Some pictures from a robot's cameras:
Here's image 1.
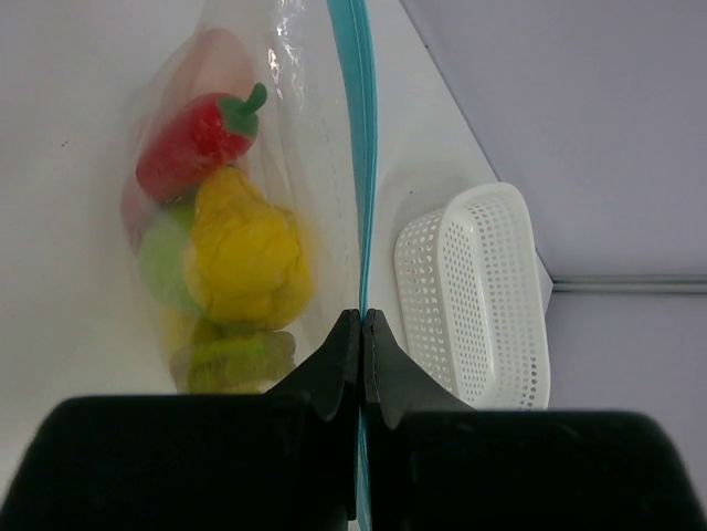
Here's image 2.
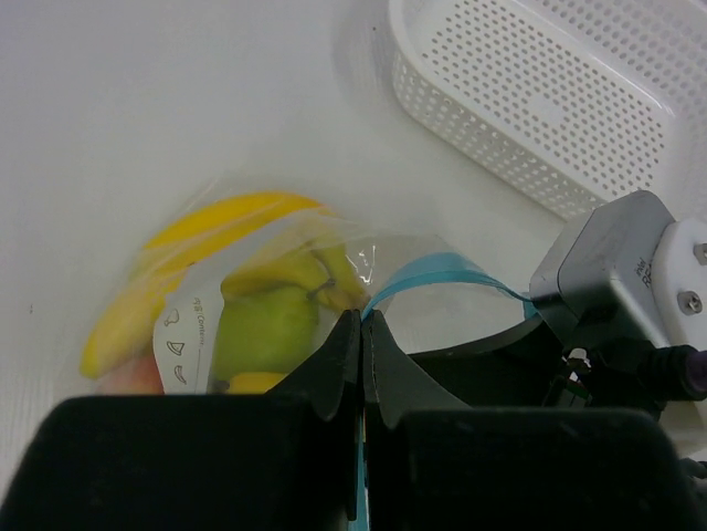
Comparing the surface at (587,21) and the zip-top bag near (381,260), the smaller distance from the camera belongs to the zip-top bag near (381,260).
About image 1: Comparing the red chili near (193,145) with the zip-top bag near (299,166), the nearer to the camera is the red chili.
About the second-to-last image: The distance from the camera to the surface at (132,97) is 12.5 in.
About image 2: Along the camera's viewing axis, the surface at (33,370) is 11.7 in out.
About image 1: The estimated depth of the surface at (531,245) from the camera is 23.9 in.
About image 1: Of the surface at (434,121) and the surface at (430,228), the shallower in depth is the surface at (430,228).
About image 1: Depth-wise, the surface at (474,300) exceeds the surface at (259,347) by 16.8 in.
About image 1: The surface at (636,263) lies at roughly 30.7 in from the camera.
